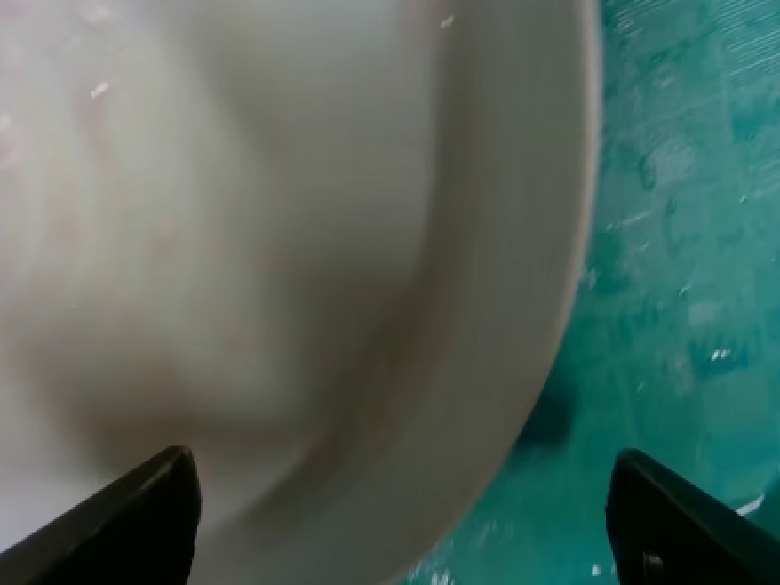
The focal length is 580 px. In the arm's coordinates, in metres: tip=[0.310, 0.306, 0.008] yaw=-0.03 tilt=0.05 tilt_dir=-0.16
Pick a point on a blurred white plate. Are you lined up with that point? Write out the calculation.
Blurred white plate: at (194, 178)
Spot straight below the gripper: (398, 444)
Offset right in the picture: about -0.030 m
Offset up in the picture: about 0.047 m
Picture right, in the arm's axes = (cos(yaw), sin(yaw)) = (cos(-0.03), sin(-0.03)) = (1.000, -0.030)
Picture up, in the arm's axes = (-sin(yaw), cos(yaw)) = (0.030, 1.000)
Move = offset right * picture right + offset up * picture up = -0.030 * (1.000, -0.030) + 0.047 * (0.030, 1.000) = (-0.029, 0.048) m
Target = tip + move = (0.310, 0.306) + (-0.029, 0.048) = (0.281, 0.354) m
Length of the move = sqrt((-0.029)^2 + 0.048^2) = 0.056 m
Lined up (within 0.02 m)? 0.056 >= 0.02, so no
